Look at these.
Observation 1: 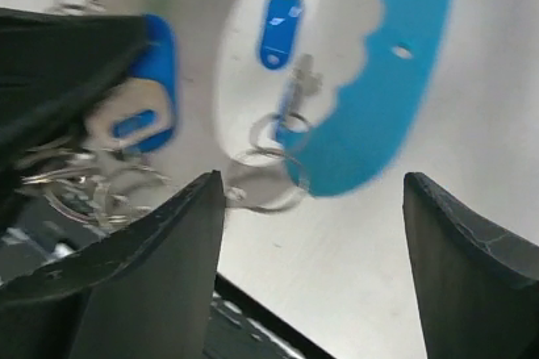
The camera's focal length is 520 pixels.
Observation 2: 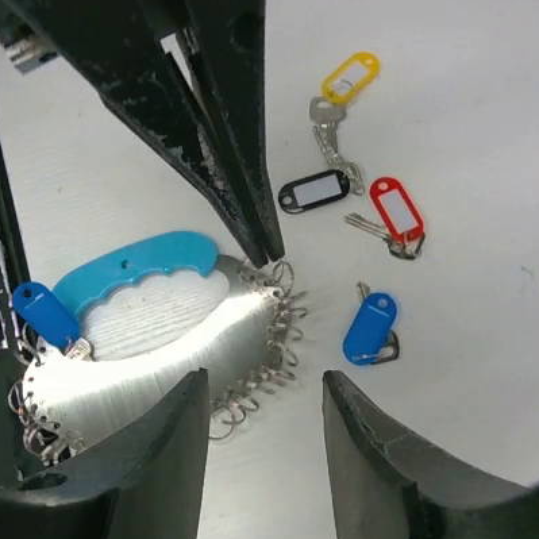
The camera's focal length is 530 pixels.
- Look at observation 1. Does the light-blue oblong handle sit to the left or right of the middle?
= right
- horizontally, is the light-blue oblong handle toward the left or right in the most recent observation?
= left
